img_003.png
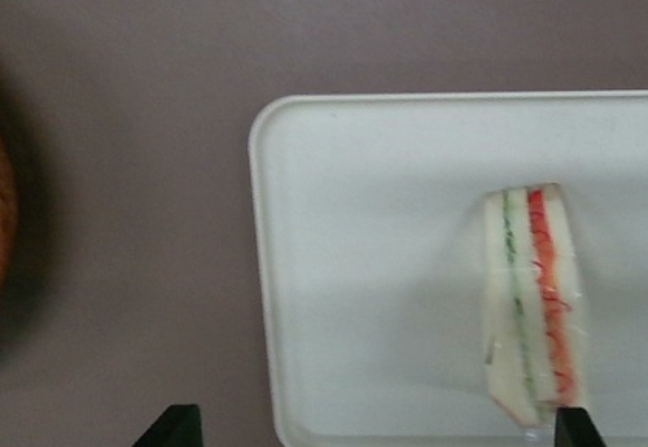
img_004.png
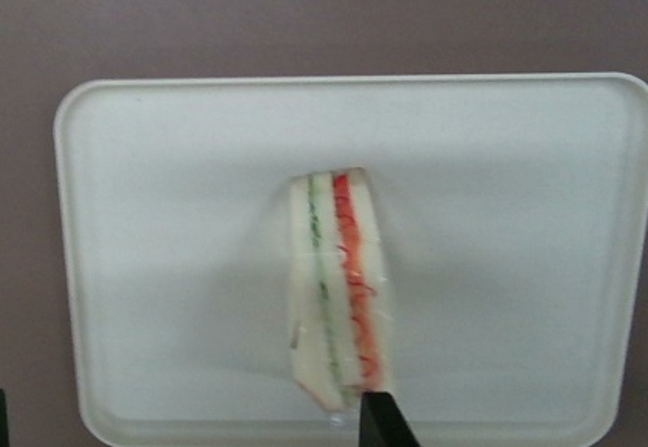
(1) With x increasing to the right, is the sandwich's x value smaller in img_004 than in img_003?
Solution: yes
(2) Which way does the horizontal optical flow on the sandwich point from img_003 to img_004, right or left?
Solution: left
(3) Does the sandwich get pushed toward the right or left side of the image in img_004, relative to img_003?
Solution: left
